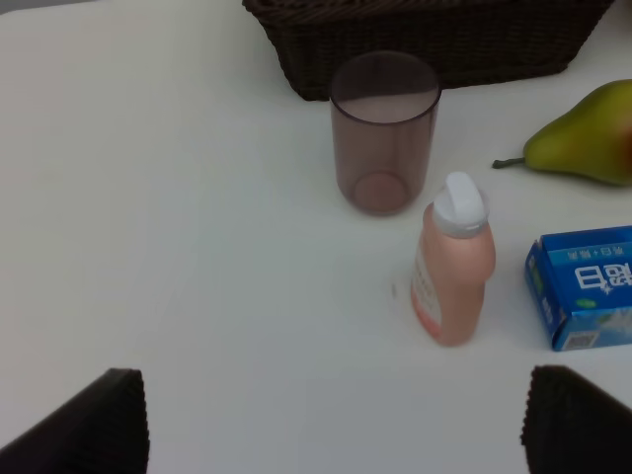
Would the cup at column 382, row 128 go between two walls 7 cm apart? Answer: yes
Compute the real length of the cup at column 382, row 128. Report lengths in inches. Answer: 3.5 in
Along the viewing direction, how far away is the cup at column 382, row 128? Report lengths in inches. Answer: 11.5 in
